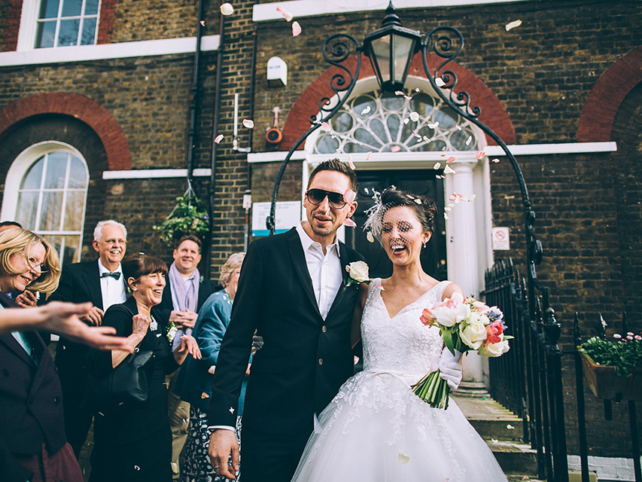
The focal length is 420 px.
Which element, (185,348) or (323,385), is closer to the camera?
(323,385)

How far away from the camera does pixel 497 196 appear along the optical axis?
5.52 metres

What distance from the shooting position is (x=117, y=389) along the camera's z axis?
2.42 metres

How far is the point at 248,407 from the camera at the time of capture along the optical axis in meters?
2.03

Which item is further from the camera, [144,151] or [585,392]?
[144,151]

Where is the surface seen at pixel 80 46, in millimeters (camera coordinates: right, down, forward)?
(-4098, -3318, 7013)

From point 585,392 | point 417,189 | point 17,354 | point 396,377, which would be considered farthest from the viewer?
point 417,189

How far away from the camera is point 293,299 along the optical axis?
6.76 feet

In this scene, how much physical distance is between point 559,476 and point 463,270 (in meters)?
2.87

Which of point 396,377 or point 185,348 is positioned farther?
point 185,348

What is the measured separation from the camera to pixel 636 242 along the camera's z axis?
532 centimetres

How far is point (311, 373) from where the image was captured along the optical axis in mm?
2017

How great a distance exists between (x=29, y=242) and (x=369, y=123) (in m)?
4.75

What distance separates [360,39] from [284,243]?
489 cm

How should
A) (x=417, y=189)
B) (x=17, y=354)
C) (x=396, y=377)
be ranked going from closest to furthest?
(x=17, y=354), (x=396, y=377), (x=417, y=189)

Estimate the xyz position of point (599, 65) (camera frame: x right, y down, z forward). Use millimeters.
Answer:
(3681, -2314, 5584)

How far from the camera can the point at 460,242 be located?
5714mm

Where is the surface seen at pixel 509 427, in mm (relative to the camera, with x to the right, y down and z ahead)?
(1858, 1842, 4153)

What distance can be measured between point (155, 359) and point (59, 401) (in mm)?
765

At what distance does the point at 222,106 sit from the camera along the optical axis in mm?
6317

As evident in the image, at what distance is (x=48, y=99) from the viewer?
22.4 feet

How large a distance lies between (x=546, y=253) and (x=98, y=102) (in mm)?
7091

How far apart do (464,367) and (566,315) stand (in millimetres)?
1386
